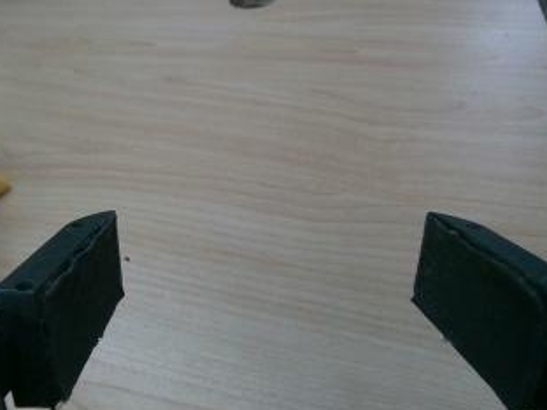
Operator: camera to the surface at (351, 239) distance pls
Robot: It's roughly 190 mm from the lens.
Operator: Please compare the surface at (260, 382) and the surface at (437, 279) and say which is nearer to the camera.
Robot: I'd say the surface at (437, 279).
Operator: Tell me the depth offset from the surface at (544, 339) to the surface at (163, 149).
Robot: 171 mm farther.
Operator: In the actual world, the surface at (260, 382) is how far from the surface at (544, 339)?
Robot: It comes to 106 mm.
